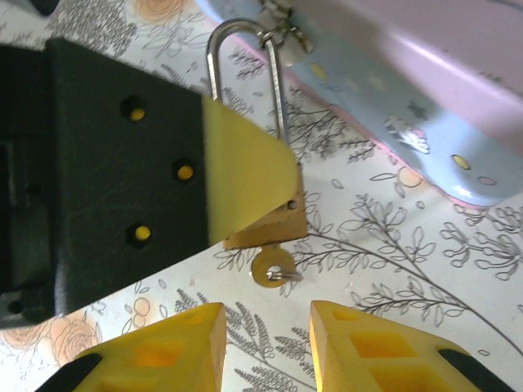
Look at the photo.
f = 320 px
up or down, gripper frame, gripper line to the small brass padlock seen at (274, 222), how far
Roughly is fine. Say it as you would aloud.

up two centimetres

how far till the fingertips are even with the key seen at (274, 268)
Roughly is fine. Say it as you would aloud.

three centimetres

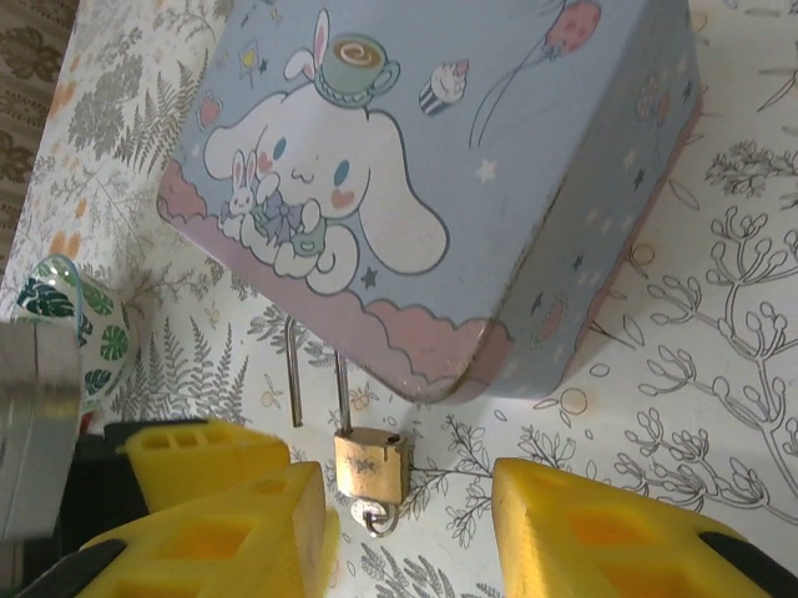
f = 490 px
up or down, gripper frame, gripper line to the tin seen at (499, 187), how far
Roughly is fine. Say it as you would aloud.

up five centimetres

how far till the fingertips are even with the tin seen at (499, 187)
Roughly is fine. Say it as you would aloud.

five centimetres

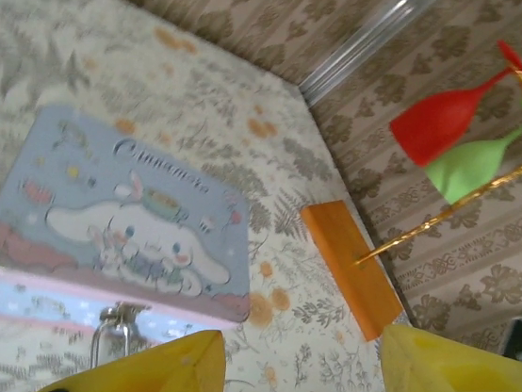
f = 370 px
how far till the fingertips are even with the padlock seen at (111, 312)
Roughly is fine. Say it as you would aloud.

eleven centimetres

